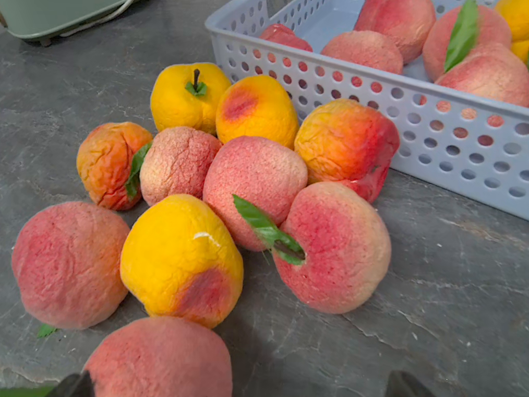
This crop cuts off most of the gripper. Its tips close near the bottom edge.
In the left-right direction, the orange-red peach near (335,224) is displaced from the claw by 48 mm right.
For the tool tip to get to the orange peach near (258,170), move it 10 mm right, 5 mm up and 127 mm forward.
